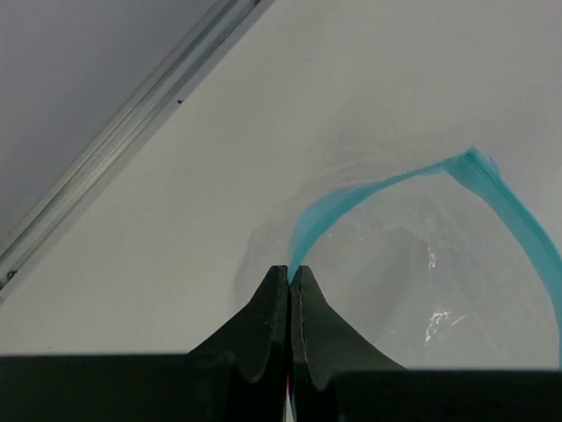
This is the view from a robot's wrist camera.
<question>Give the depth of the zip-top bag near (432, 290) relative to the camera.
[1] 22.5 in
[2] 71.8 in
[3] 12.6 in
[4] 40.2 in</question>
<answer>3</answer>
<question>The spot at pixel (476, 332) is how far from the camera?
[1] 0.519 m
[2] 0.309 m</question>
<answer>2</answer>
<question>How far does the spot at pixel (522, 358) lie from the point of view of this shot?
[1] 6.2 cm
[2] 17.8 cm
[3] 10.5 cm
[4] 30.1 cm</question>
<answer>4</answer>
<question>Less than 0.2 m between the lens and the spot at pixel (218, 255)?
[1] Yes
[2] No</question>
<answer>2</answer>
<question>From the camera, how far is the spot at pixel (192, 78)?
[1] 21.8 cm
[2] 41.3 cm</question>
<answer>2</answer>
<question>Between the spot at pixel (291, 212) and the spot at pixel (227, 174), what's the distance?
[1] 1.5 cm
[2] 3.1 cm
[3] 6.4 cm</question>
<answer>3</answer>
